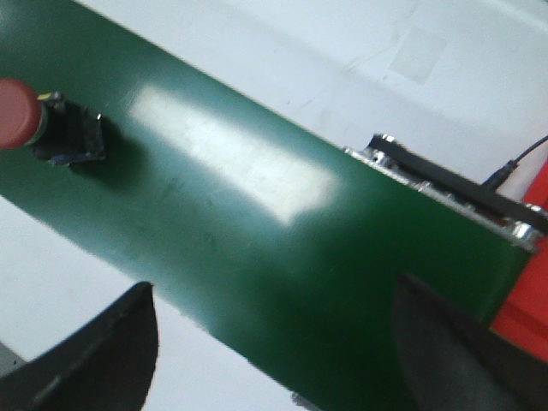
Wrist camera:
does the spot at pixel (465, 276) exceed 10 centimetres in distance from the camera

Yes.

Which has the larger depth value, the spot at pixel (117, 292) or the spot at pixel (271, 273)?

spot at pixel (117, 292)

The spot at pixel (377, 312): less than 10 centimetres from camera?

No.

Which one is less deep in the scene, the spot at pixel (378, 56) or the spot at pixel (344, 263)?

spot at pixel (344, 263)

